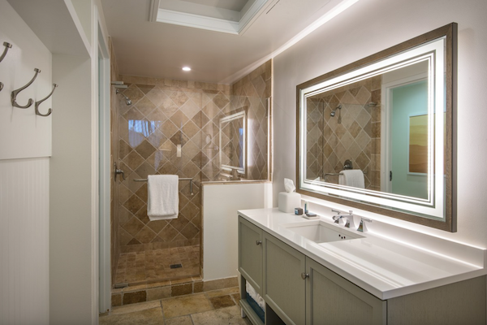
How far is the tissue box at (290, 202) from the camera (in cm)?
238.5
